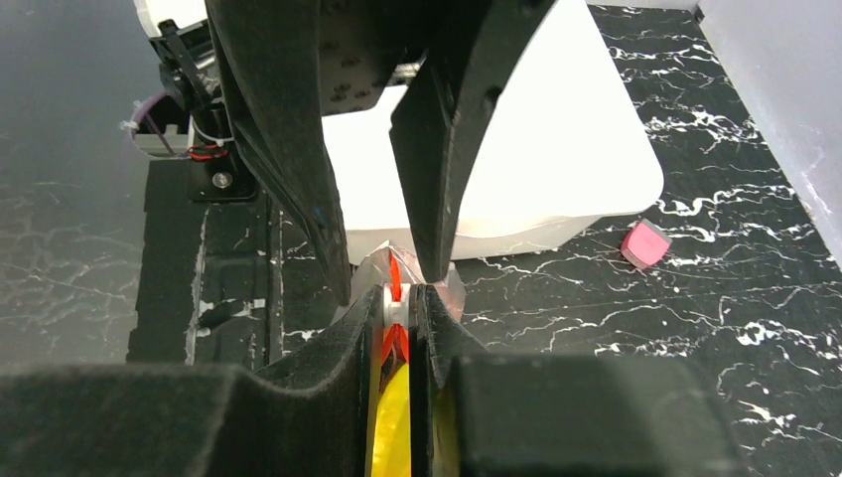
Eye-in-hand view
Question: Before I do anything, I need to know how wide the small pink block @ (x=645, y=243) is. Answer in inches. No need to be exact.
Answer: approx. 2 inches

